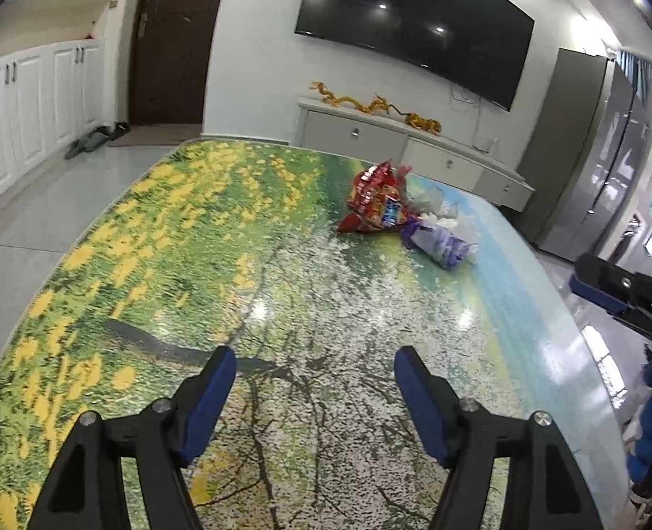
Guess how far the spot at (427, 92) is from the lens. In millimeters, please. about 1491 millimeters
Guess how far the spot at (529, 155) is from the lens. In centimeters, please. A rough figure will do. about 172 centimeters
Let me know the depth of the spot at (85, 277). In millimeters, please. about 155 millimeters
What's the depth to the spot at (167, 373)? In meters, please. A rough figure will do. about 0.13 meters
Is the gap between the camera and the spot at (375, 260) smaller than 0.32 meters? yep
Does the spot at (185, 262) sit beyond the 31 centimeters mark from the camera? nope
